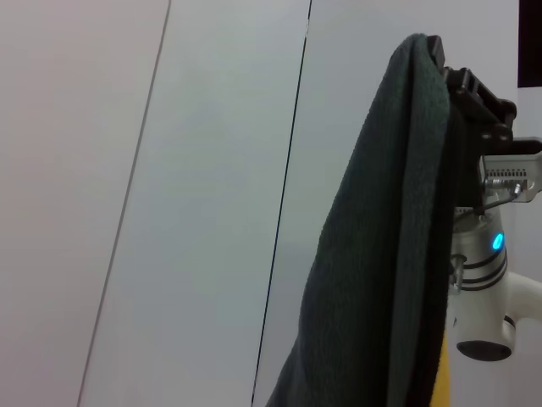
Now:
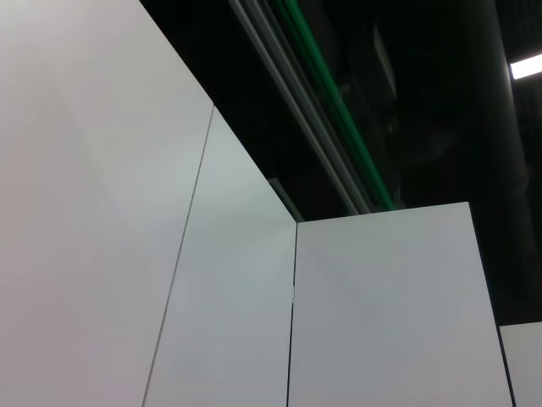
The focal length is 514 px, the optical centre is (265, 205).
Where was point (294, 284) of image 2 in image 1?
[309, 17]
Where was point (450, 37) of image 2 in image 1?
out of view
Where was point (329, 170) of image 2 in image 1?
out of view
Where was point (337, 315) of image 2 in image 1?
[352, 51]
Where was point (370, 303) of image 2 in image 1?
[389, 40]
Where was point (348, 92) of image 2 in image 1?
out of view
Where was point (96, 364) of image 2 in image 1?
[96, 48]
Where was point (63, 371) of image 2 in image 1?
[60, 47]
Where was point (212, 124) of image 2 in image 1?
out of view
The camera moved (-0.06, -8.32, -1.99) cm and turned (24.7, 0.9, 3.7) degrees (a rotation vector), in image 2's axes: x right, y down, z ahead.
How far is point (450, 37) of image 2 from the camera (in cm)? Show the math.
Same point in image 1: out of view, so can't triangulate
Estimated depth ≈ 223.5 cm
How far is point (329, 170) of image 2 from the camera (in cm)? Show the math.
Same point in image 1: out of view, so can't triangulate
Estimated depth ≈ 255.7 cm
